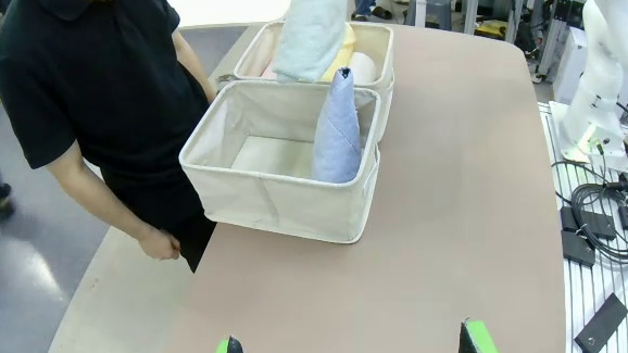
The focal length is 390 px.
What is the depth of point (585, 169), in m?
0.845
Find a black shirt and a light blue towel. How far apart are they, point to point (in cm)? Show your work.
Black shirt: pixel (88, 72), depth ≈ 55.0 cm
Light blue towel: pixel (337, 137), depth ≈ 58.5 cm
Difference in the image plane ≈ 43.0 cm
Depth difference = 58.5 − 55.0 = 3.5 cm
Straight-line distance = √(difference in the image plane² + depth difference²) = √(43.0² + 3.5²) = 43.1 cm
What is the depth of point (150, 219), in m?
0.858
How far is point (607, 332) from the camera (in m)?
0.602
